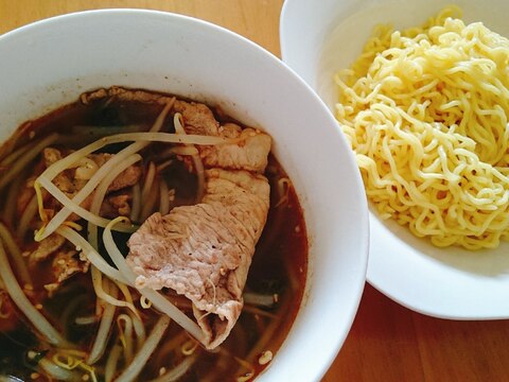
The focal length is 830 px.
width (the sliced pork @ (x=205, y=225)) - 2.0 in.
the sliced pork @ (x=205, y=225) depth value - 14.3 in.
